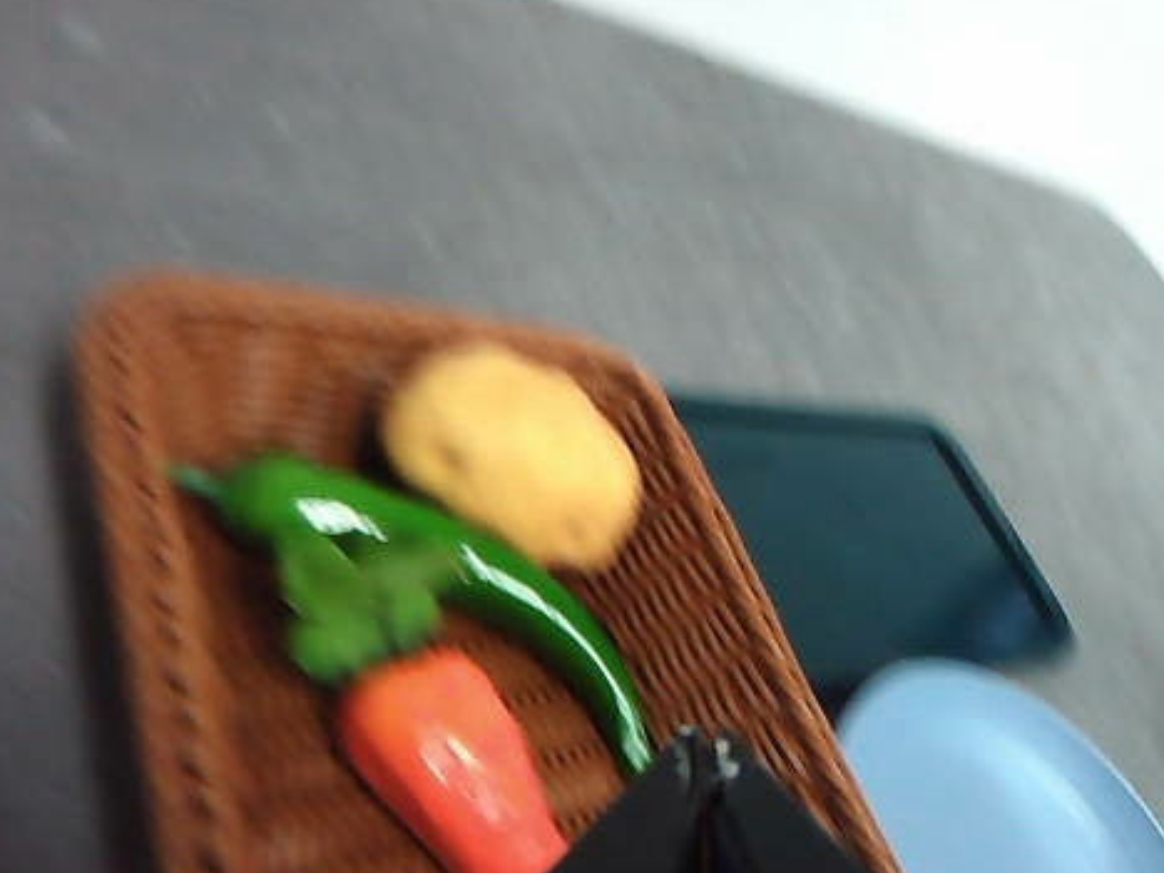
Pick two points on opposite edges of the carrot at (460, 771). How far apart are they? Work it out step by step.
Real size ~ 3.8 cm
Endpoints: (399, 815), (521, 729)
Apparent size = sqrt((521 - 399)**2 + (815 - 729)**2) = 149 px
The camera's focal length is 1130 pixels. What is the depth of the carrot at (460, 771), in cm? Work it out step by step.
Depth = focal length * real size / apparent size = 1130 * 3.8 / 149 = 28.8 cm
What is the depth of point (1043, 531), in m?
0.65
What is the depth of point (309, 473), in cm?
33.4
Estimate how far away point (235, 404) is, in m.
0.35
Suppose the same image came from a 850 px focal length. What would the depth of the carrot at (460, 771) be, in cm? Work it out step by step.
Depth = focal length * real size / apparent size = 850 * 3.8 / 149 = 21.7 cm
